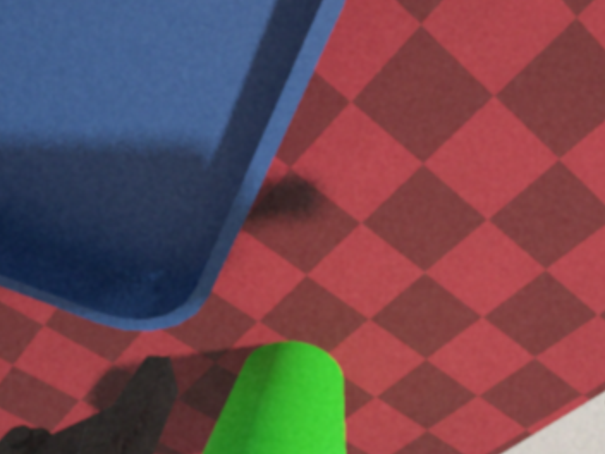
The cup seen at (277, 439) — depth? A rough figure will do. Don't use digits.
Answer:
twenty-six centimetres
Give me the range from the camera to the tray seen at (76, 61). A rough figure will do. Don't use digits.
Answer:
twenty-six centimetres
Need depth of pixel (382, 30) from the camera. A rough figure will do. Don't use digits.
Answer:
twenty-four centimetres
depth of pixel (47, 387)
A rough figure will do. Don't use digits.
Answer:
thirty-seven centimetres
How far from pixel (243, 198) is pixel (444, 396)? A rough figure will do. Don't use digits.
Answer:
seventeen centimetres
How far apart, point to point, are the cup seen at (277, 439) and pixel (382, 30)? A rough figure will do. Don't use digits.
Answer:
seventeen centimetres
